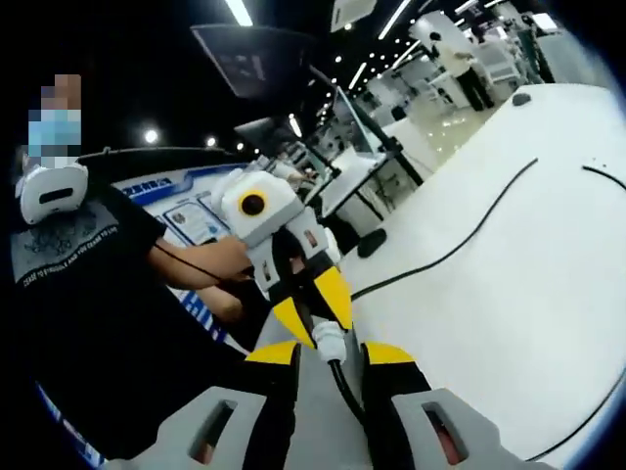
(1) Depth to the gland at pixel column 330, row 343, please. Answer in millimeters.
Solution: The camera sees the gland at pixel column 330, row 343 at a depth of 108 mm.
(2) please estimate depth for pixel column 233, row 221
Answer in millimeters.
Solution: Pixel column 233, row 221 has a depth from the camera of 170 mm.
(3) Depth estimate for pixel column 377, row 270, please. Answer in millimeters.
Solution: The depth of pixel column 377, row 270 is 467 mm.
(4) What's the range from the camera to pixel column 253, row 229? Answer in millimeters.
Solution: Seen from the camera, pixel column 253, row 229 lies at a depth of 180 mm.
(5) Pick the nearer of pixel column 413, row 269 and pixel column 412, row 316.
Solution: Between pixel column 413, row 269 and pixel column 412, row 316, the one more in the foreground is pixel column 412, row 316.
(6) Does pixel column 449, row 361 fall at a range of less than 120 mm from the camera? Yes or no?
Solution: No.
